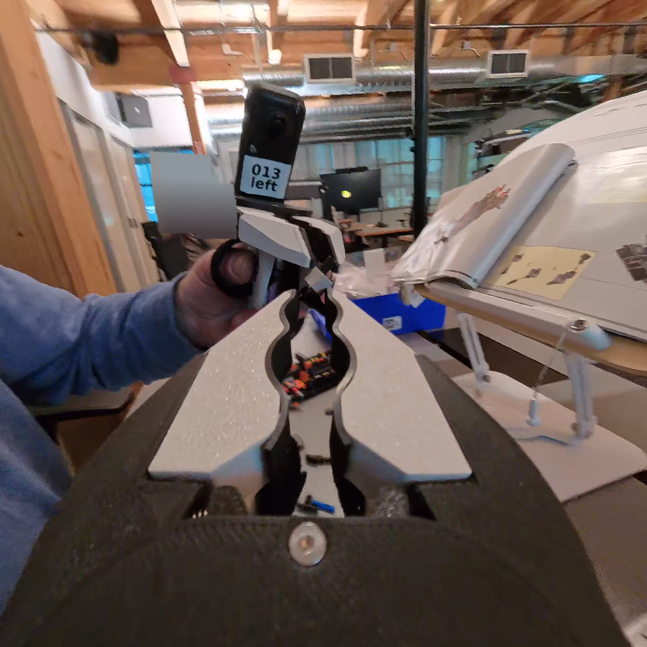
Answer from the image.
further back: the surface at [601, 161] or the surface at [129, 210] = The surface at [129, 210]
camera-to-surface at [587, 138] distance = 15.8 in
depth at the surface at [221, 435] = 2.7 in
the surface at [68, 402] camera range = 20.0 in
